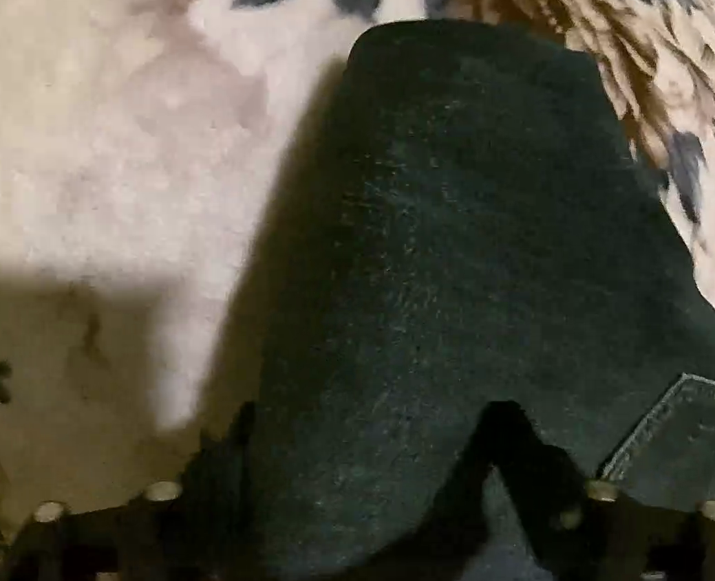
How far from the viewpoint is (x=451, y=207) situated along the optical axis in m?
0.111

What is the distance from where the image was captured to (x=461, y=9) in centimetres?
11.9

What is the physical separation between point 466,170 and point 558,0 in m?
0.101

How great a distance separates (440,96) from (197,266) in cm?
8.0

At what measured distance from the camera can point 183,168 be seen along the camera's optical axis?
10.0cm

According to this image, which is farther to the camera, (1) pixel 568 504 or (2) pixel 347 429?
(2) pixel 347 429

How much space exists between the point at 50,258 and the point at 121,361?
35 millimetres

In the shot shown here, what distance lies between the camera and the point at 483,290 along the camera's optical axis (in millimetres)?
115

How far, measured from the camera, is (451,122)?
0.352ft

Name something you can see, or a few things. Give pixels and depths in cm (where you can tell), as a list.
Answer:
- stitched back pocket (685, 434)
- dark blue denim pants (465, 256): 11.3 cm

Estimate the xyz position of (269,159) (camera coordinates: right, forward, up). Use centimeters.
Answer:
(-2.4, 10.7, 3.5)

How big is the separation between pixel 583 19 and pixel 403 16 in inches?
3.48

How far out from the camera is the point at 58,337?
96 millimetres

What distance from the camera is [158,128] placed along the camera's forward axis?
0.315 feet

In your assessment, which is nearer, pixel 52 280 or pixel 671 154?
pixel 52 280

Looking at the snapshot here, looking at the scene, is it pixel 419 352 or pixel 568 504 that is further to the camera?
pixel 419 352

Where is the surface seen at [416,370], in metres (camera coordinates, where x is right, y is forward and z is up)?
(0.015, 0.106, -0.021)

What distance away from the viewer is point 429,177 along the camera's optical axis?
0.108 m
